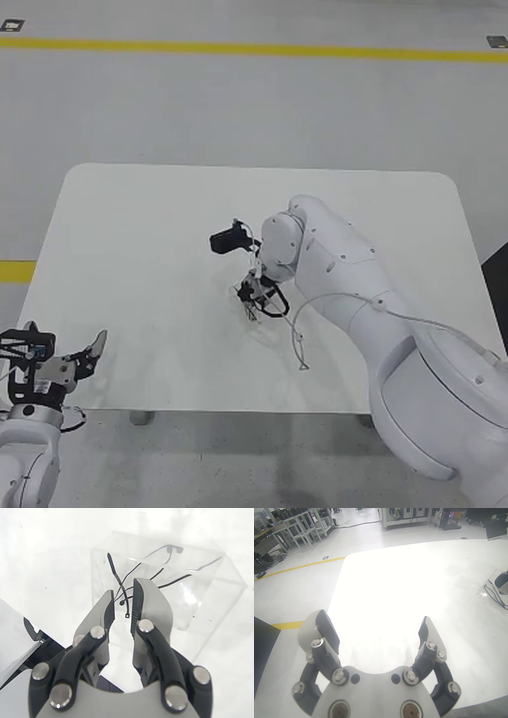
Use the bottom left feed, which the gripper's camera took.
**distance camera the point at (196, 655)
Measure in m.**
0.191

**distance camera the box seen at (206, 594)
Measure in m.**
0.136

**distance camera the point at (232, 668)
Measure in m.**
0.188

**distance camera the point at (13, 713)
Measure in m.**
0.424

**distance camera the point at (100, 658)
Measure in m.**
0.091

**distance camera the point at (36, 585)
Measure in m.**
0.195

